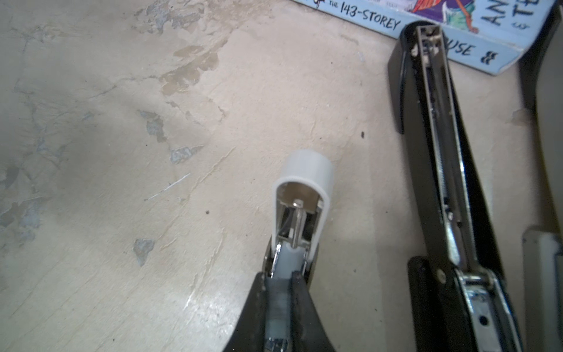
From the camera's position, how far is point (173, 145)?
0.161 meters

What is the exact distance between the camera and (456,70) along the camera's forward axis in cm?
14.3

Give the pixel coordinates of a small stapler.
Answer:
[301, 195]

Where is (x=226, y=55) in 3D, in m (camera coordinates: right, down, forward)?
(-0.047, -0.099, 0.177)

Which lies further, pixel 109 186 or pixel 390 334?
pixel 109 186

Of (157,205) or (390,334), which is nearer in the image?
(390,334)

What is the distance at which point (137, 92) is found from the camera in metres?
0.181

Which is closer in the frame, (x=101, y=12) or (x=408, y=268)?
(x=408, y=268)

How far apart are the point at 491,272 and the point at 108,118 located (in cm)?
27.8

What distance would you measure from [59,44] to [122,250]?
23.2 cm

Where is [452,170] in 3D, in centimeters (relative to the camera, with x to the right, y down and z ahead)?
(9.0, -0.1, 10.2)

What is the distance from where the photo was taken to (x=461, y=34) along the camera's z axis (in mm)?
129

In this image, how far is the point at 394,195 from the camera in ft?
0.420

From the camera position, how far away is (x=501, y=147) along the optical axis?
0.413ft

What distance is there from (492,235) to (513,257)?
0.041 m

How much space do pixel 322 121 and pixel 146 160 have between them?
0.143 m

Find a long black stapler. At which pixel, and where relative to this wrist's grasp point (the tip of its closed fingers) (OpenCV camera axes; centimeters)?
[439, 158], offset (8.6, -5.8, 1.0)

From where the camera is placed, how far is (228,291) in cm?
12.8

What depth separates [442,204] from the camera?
9.9 centimetres
